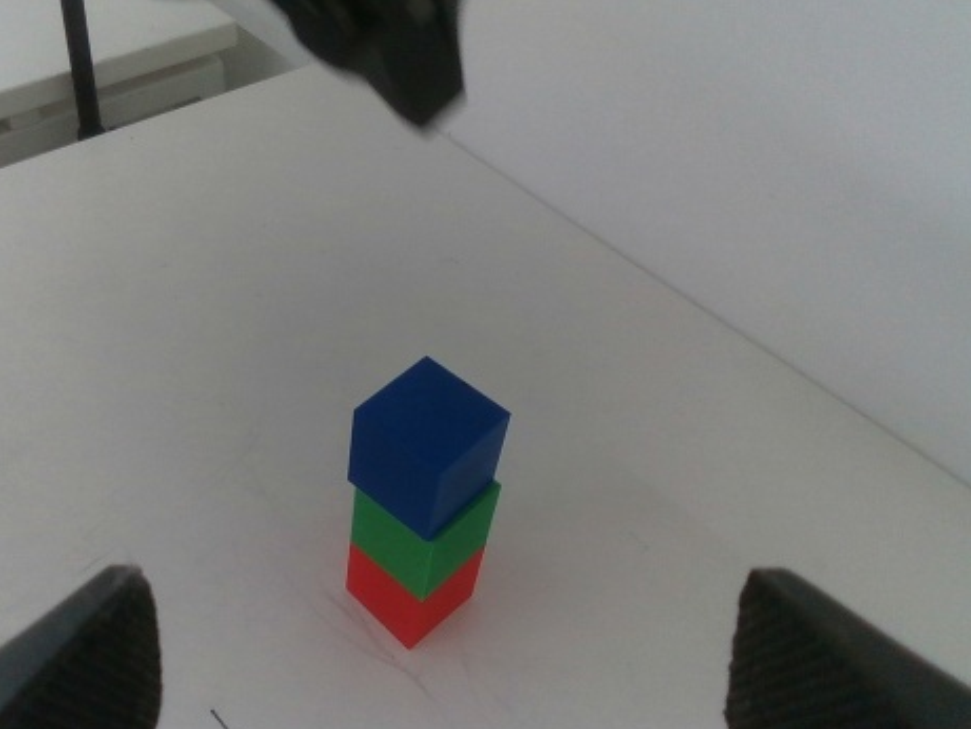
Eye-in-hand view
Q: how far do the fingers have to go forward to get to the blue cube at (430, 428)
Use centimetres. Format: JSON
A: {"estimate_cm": 26.6}
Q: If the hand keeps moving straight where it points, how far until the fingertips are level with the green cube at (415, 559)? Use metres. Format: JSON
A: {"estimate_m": 0.281}
